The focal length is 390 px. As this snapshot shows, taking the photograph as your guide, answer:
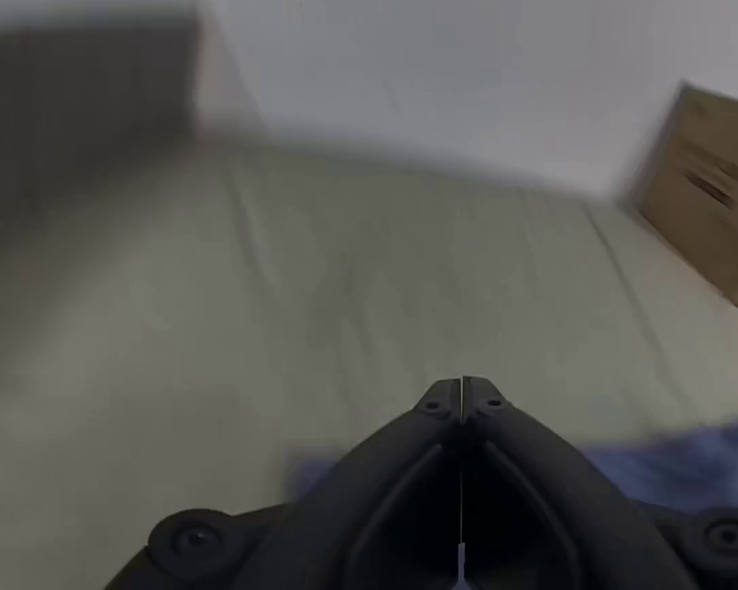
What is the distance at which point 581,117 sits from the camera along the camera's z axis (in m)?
0.977

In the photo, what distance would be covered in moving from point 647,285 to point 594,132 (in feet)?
2.178

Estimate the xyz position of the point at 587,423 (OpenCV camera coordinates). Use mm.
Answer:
(222, 148, 359)

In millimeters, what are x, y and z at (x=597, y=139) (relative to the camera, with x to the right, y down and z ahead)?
(723, -489, 1018)

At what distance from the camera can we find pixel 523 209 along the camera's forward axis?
769 millimetres

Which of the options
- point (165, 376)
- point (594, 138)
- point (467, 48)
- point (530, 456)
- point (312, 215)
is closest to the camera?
point (530, 456)

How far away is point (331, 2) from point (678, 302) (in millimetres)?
1104

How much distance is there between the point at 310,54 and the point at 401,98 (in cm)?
28.8

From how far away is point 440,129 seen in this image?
1043 mm

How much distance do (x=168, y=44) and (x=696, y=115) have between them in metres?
1.511

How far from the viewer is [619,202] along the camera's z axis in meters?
0.984

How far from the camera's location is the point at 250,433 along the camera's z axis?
0.303 meters

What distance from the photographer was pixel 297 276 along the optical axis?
18.20 inches

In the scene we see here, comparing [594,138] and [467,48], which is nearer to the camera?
[467,48]

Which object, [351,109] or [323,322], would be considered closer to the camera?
[323,322]

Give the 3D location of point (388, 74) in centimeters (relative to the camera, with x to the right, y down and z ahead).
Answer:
(3.3, -60.2, 94.9)

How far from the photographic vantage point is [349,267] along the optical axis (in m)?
0.495

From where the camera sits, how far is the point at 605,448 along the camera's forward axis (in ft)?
1.104

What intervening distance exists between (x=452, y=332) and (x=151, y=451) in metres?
0.328

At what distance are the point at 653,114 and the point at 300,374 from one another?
4.316 ft

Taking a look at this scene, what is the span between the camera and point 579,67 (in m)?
0.874

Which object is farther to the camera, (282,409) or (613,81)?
(613,81)

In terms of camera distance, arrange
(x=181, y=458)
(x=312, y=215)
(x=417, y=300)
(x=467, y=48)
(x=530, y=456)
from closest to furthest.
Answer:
(x=530, y=456)
(x=181, y=458)
(x=417, y=300)
(x=312, y=215)
(x=467, y=48)
